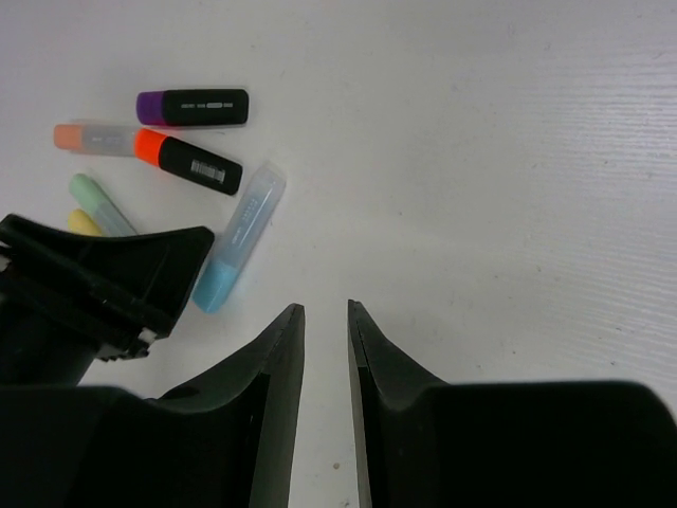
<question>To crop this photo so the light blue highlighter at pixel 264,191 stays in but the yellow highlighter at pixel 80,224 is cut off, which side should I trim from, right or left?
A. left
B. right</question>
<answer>A.</answer>
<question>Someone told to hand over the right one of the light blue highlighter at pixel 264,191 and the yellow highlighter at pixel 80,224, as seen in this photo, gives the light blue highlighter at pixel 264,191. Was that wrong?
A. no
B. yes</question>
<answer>A.</answer>
